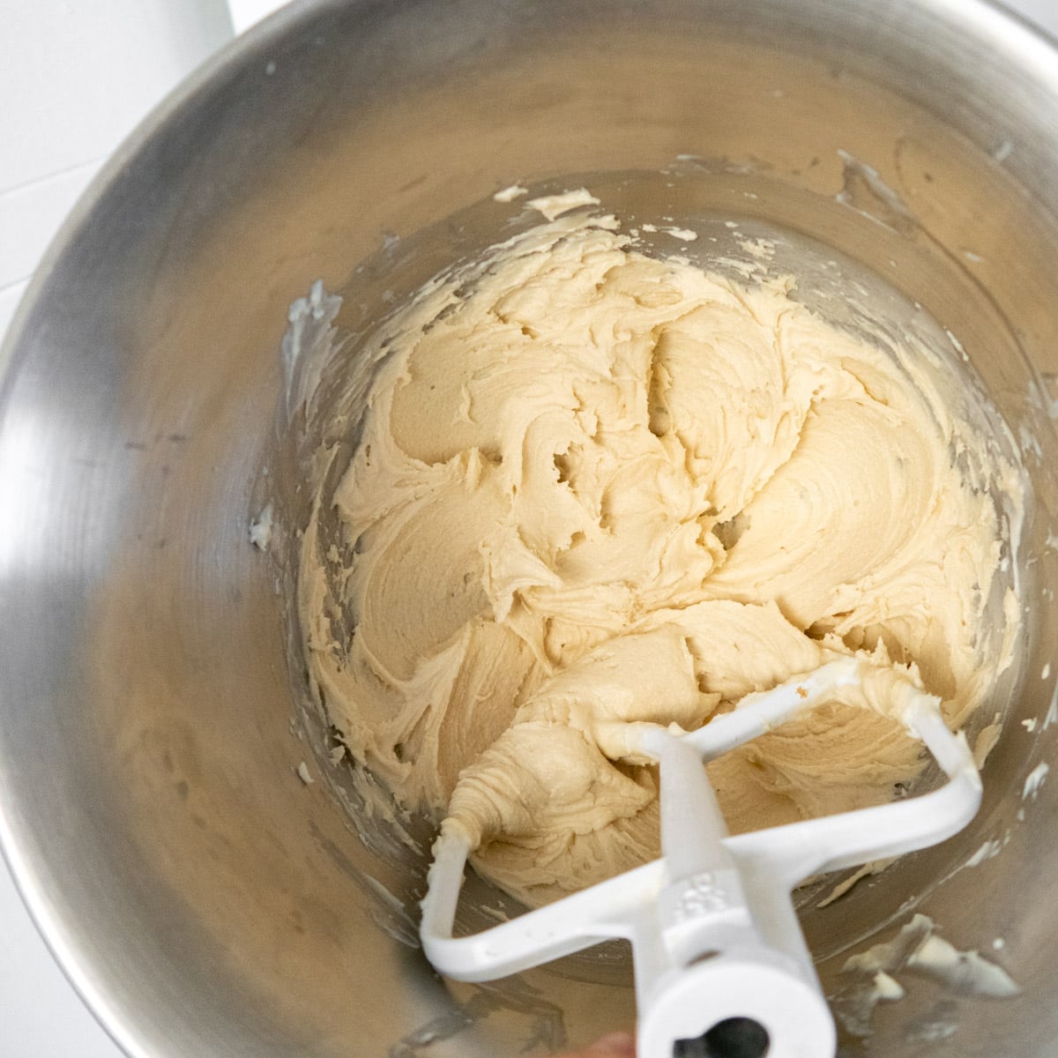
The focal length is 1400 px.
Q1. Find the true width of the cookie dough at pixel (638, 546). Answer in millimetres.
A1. 160 millimetres

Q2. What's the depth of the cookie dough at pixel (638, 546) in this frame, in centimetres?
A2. 33.1 centimetres

